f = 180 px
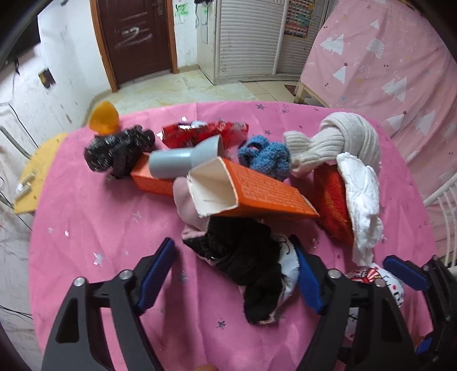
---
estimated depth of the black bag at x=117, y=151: 11.4 cm
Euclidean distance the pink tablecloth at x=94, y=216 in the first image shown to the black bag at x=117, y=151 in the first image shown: 6.4 cm
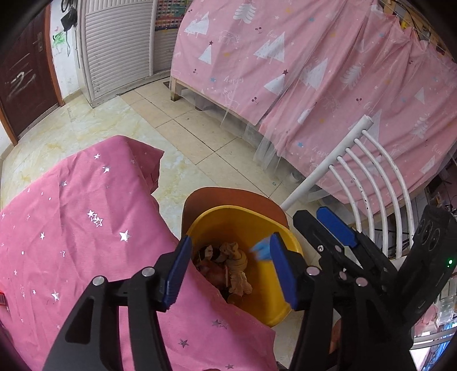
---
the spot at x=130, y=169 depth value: 19.5 cm
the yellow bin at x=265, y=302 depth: 32.4 cm
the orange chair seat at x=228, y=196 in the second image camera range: 60.2 cm
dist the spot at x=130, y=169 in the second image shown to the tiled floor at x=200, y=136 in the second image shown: 117.0 cm
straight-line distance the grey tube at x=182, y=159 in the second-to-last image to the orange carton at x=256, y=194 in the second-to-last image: 5.2 cm
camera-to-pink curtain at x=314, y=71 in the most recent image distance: 71.5 cm
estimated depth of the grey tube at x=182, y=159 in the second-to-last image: 9.8 cm
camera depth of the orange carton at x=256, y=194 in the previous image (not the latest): 6.8 cm
